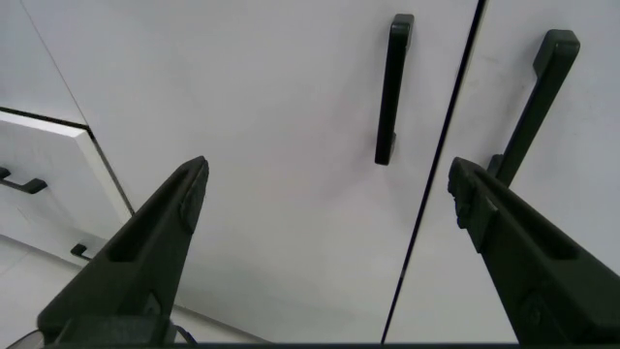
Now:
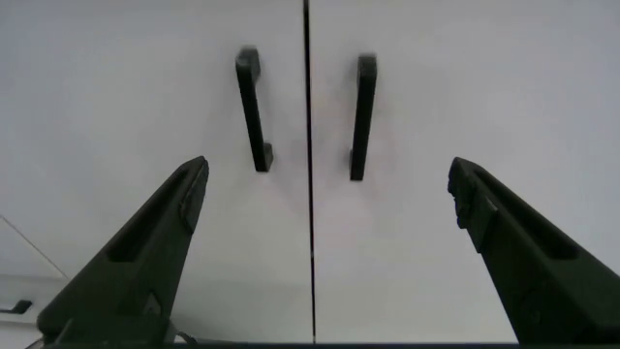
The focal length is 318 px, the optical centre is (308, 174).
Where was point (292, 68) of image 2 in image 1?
[451, 42]
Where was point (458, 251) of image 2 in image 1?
hidden
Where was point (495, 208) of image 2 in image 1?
on the gripper
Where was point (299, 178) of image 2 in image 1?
[417, 178]
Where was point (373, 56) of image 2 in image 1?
[571, 33]
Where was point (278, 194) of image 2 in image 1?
[386, 192]
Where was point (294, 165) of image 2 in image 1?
[415, 161]
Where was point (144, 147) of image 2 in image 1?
[254, 120]
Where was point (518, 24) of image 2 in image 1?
out of view
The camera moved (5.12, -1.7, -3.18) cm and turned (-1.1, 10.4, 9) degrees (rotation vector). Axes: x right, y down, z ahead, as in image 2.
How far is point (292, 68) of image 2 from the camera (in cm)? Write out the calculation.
Match in image 1: (451, 42)
Lens distortion: small
Without the rotation = (451, 42) rotated by (1.1, -10.4, -9) degrees = (366, 27)
Shift in x = 366 - 292 = 74 px
Pixels from centre = 366 - 308 = 58 px
Depth = (focal length · move right - pixels from centre · move ahead) / shift = (318 · 5.12 - 58 · (-3.18)) / 74 = (1628.16 - (-184.44)) / 74 = 1812.6 / 74 = 24.5 cm
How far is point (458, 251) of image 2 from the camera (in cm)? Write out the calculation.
Match in image 1: hidden, so can't triangulate
Depth ≈ 36.7 cm
